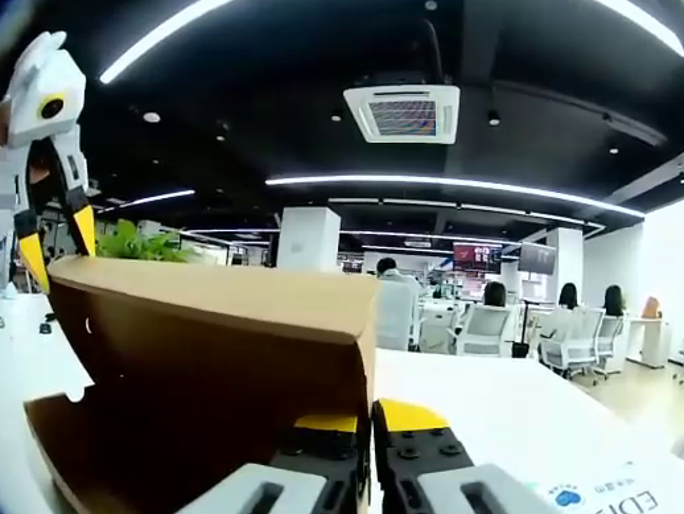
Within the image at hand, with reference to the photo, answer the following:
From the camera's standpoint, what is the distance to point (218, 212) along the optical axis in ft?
16.637

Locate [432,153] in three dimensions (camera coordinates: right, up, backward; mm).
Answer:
(1124, 1322, -3227)

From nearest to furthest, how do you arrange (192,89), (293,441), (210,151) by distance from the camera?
1. (293,441)
2. (192,89)
3. (210,151)

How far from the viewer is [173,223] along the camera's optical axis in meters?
5.178

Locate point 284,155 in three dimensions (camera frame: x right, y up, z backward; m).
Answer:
(-0.793, 1.395, -3.579)

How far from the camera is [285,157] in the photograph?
3.649 m

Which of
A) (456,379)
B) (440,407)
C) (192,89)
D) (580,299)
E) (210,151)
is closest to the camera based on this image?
(440,407)

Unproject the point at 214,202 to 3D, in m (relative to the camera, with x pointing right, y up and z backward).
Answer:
(-2.510, 1.090, -5.006)

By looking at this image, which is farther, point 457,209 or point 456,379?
point 457,209

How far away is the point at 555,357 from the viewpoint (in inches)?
75.84

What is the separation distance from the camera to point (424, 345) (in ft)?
9.240

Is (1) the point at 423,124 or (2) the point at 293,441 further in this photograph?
(1) the point at 423,124

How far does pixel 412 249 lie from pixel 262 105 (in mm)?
3405

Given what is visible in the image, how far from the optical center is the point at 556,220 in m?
4.084

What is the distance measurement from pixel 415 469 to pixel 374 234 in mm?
4921

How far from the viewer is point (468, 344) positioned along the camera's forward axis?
7.264 ft

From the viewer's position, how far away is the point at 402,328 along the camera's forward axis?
966 mm

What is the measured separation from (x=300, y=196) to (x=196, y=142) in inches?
86.55

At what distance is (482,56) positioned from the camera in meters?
1.591

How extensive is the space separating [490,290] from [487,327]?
33.7 cm

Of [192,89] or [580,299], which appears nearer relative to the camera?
[192,89]

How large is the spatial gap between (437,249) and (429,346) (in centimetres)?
237.6

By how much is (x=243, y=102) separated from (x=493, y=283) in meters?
3.063
